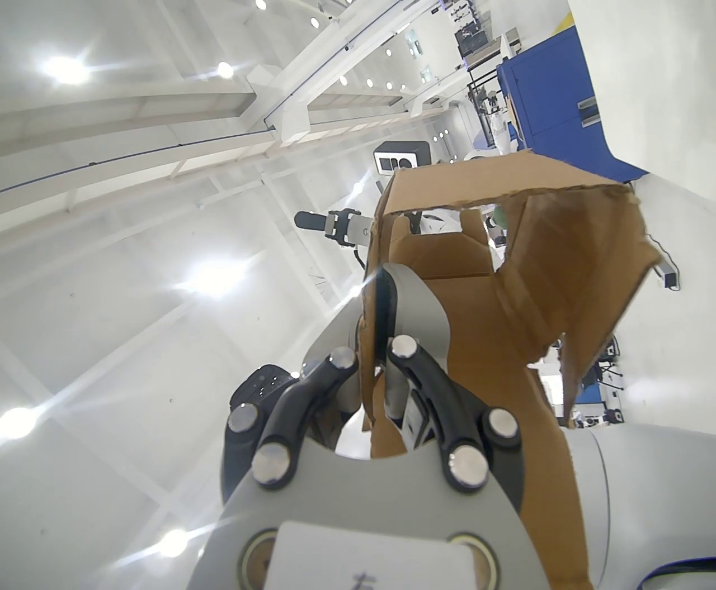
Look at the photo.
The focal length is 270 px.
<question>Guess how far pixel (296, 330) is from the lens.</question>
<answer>172.0 inches</answer>
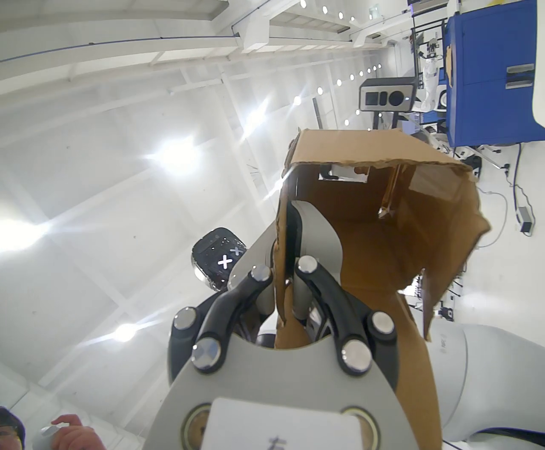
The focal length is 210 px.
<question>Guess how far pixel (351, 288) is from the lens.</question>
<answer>6.2 inches</answer>
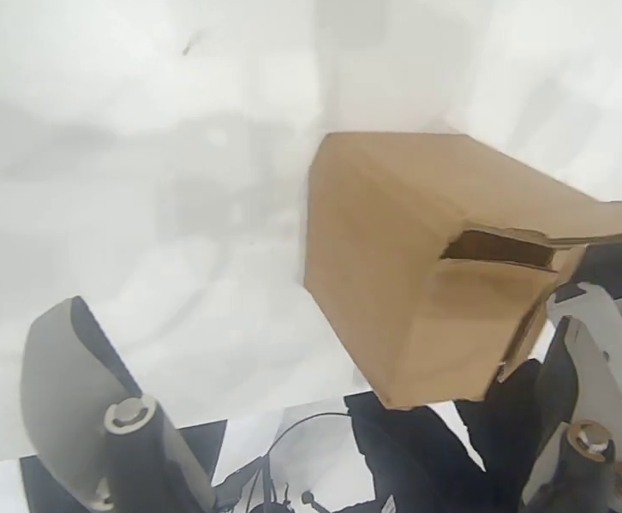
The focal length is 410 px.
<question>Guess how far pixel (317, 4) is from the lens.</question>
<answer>5.7 inches</answer>
